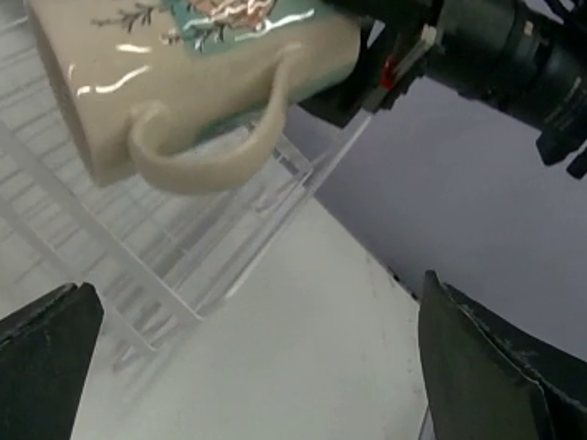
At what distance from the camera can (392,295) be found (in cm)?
68.2

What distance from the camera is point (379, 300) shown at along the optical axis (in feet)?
2.173

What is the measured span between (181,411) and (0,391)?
37.2 cm

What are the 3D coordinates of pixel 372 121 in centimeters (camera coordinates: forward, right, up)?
(66.1, 8.1, 10.0)

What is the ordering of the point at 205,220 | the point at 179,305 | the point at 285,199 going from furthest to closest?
the point at 285,199 > the point at 205,220 > the point at 179,305

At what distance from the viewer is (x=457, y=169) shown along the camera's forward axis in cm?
65.5

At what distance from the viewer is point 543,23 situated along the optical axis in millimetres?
338

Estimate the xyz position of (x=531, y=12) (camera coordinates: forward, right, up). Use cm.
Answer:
(33.9, 12.5, 10.9)

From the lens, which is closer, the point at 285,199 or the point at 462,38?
the point at 462,38

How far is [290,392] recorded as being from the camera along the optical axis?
1.728 ft

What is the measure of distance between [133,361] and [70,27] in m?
0.264

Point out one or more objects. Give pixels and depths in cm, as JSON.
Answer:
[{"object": "mug", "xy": [184, 53], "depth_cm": 26.5}]

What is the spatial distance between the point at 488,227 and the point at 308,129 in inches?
8.45

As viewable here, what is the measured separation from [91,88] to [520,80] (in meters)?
0.217

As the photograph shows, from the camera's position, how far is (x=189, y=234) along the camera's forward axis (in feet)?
1.772

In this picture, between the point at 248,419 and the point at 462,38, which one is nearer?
the point at 462,38

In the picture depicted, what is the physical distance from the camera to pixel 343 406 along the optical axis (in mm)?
557

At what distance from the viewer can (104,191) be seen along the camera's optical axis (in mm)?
505
